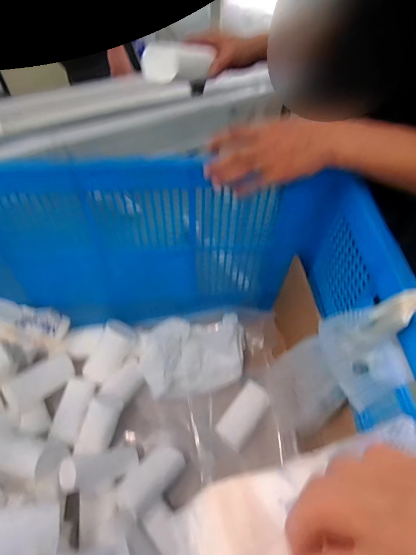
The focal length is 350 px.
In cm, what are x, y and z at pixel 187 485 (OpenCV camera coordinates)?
(-4.0, 40.2, 68.3)

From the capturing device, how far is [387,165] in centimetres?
42.1

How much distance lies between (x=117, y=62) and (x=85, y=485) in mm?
1129

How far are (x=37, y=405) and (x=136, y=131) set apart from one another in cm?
72.7

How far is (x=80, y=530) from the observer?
0.608m

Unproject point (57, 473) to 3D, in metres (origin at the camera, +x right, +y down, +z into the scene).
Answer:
(-0.267, 0.349, 0.628)

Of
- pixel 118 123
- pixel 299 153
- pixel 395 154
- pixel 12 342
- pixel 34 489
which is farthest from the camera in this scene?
pixel 118 123

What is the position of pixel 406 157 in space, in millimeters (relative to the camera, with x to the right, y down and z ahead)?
(227, -137, 404)

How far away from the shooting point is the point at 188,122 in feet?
3.209

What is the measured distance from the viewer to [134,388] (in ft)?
2.567

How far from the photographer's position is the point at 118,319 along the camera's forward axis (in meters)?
0.790

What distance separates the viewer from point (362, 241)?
0.458 meters

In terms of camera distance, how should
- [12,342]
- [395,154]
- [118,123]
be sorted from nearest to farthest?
[395,154], [12,342], [118,123]

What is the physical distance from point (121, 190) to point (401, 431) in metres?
0.450

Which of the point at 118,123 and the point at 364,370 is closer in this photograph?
the point at 364,370

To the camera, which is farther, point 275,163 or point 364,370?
point 275,163

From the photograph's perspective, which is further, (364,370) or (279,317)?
(279,317)

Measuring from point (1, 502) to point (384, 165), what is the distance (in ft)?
2.466

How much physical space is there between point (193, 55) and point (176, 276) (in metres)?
0.394

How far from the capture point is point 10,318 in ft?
2.309

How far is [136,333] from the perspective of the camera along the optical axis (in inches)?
30.82

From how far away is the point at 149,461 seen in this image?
67.7cm

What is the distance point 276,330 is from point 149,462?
38.0cm
